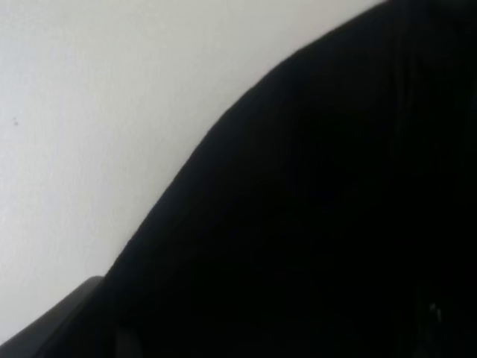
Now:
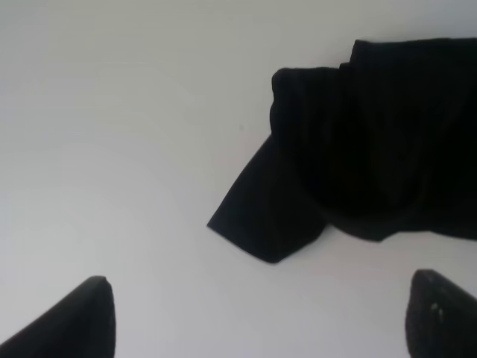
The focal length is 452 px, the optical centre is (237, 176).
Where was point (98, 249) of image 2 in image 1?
out of view
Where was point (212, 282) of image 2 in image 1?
out of view
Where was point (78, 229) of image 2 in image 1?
out of view
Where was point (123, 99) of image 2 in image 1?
out of view
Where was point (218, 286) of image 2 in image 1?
out of view
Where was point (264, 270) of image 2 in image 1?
out of view
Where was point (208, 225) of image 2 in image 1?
out of view
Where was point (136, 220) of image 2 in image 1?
out of view
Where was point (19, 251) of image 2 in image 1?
out of view
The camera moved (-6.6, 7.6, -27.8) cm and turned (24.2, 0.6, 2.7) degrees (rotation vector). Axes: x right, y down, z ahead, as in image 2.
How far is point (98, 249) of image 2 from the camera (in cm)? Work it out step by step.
Same point in image 1: out of view, so can't triangulate
Estimated depth ~ 39.6 cm
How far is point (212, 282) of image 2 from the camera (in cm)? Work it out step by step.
Same point in image 1: out of view, so can't triangulate
Estimated depth ~ 39.0 cm
